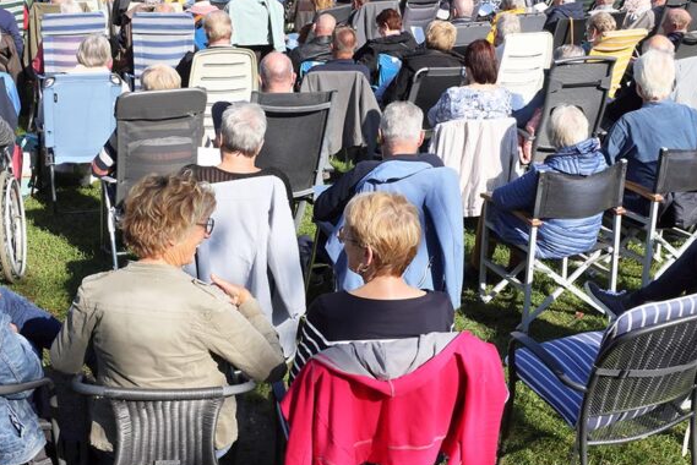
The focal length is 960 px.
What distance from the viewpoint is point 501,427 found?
168 inches

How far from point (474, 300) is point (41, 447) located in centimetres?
291

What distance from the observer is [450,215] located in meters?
4.44

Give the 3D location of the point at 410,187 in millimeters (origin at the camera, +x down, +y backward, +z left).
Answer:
(-203, -4363, -282)

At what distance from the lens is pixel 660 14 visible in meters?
10.7

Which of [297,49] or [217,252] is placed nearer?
[217,252]

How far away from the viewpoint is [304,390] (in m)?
2.88

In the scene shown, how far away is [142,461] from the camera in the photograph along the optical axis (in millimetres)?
3083

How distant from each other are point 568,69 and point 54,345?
4.82 meters

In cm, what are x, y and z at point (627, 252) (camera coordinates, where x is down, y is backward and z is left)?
(12, -599, -173)

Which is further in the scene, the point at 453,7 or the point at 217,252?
the point at 453,7

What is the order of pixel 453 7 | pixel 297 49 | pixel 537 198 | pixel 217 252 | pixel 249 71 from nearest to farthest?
1. pixel 217 252
2. pixel 537 198
3. pixel 249 71
4. pixel 297 49
5. pixel 453 7

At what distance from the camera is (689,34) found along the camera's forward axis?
28.0ft

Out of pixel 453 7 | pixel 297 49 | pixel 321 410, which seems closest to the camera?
pixel 321 410

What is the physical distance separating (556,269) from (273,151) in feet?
6.32

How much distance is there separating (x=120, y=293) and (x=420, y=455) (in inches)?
42.4

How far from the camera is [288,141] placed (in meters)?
5.62

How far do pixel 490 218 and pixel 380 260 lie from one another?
2434 millimetres

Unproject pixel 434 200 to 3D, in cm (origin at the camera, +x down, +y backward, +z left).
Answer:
(-15, -441, -39)

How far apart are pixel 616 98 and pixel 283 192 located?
3.94m

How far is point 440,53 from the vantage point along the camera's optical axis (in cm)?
757

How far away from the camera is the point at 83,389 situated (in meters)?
2.89

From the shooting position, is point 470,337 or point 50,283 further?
point 50,283
